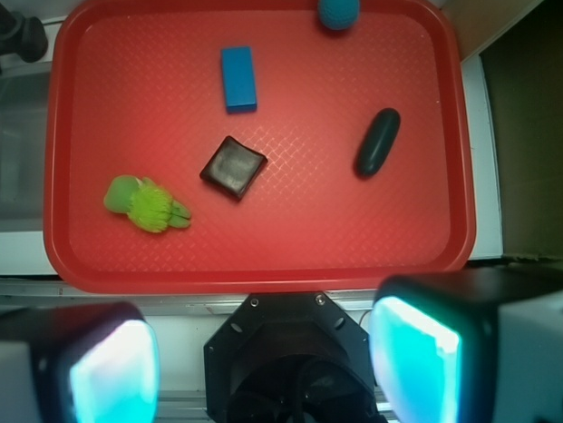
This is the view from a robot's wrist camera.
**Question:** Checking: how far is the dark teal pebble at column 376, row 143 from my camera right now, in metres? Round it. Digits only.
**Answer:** 0.28

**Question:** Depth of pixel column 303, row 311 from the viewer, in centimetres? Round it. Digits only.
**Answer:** 25

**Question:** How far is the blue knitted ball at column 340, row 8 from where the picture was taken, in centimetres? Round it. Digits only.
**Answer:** 28

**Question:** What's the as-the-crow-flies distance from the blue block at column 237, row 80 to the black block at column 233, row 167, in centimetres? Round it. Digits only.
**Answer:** 8

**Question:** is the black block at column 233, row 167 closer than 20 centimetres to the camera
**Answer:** no

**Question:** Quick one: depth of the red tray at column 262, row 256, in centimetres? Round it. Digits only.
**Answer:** 28

